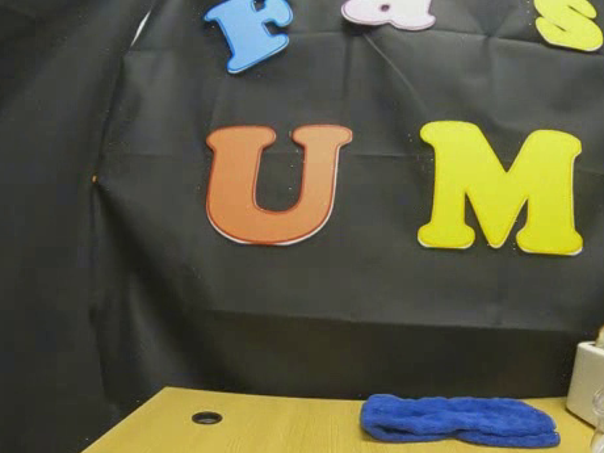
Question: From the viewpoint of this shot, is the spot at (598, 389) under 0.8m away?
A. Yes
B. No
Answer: A

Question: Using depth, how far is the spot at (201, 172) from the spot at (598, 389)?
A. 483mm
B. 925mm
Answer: B

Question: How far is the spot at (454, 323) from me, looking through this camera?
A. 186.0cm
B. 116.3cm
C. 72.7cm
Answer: C

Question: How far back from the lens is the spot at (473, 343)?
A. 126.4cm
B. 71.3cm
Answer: B

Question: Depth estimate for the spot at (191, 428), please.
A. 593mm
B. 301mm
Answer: A

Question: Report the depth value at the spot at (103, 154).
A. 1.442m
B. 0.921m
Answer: B

